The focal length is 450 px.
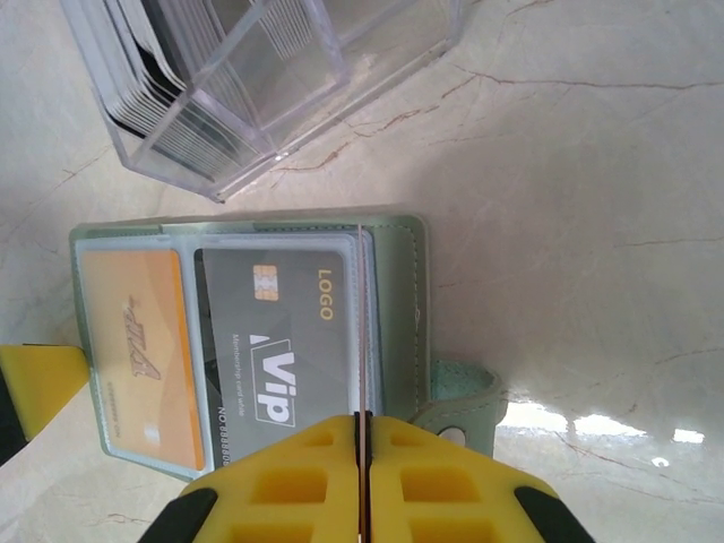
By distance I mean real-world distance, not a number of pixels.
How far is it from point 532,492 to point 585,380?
0.061 m

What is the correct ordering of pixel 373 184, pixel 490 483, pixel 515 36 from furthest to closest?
1. pixel 373 184
2. pixel 515 36
3. pixel 490 483

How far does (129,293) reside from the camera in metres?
0.169

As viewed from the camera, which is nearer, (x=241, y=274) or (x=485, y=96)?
(x=485, y=96)

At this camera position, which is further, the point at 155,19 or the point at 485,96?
the point at 485,96

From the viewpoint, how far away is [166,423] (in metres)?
0.172

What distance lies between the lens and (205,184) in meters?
0.141

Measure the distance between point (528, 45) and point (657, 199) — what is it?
1.85 inches

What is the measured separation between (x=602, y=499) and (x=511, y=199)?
0.269ft

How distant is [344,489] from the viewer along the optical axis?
6.3 centimetres

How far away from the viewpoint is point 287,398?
14.3 cm

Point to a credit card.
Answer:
(360, 341)

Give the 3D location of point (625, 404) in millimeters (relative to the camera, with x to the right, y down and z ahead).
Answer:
(67, 33, 109)

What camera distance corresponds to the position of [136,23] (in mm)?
85

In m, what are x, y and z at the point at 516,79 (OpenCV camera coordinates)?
(0.039, -0.047, 0.108)

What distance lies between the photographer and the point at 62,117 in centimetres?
18.5

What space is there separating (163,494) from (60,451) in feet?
0.246

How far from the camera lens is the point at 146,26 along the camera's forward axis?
8.5 cm
